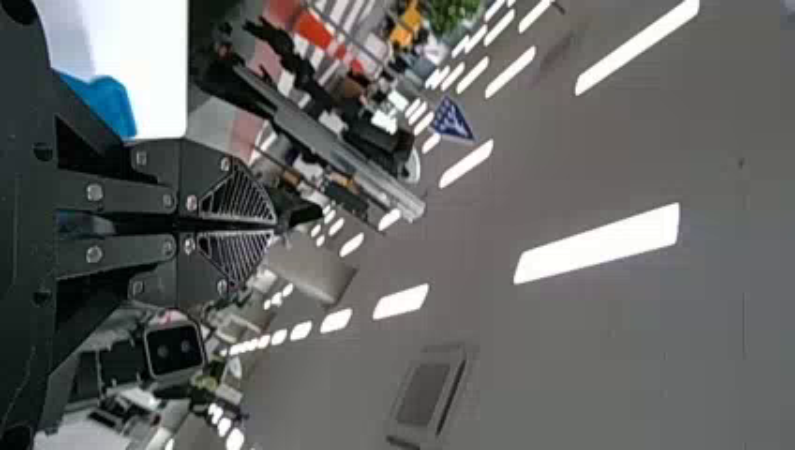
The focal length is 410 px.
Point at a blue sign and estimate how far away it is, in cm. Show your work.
Position in the image: (449, 124)
Edges: (437, 111), (473, 141)
Apparent size = √((473 - 437)² + (141 - 111)²) = 47 px
Actual size ≈ 45.0 cm
Depth = focal length × actual size / apparent size = 410 × 45.0 / 47 = 392.6 cm
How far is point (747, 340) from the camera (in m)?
1.545
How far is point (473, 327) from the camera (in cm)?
326.0
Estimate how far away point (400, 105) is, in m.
11.334
